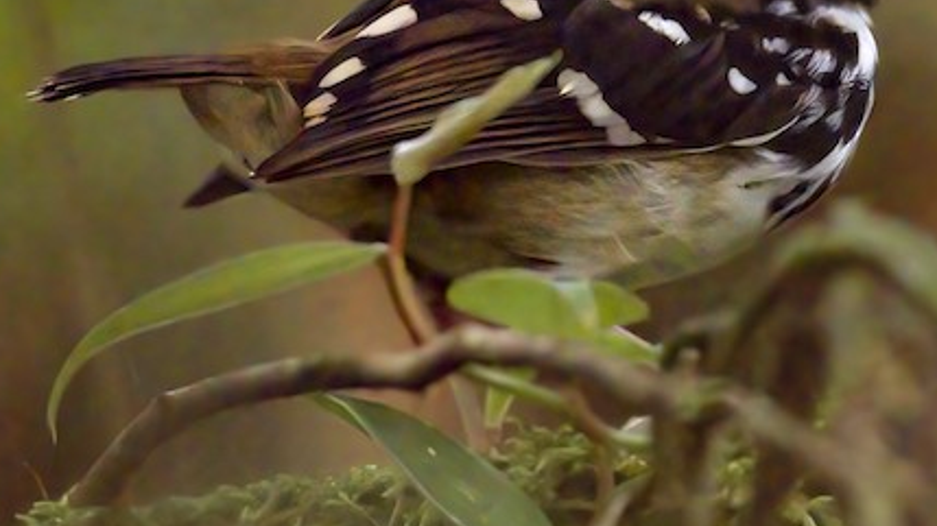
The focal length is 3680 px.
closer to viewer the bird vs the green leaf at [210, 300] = The green leaf.
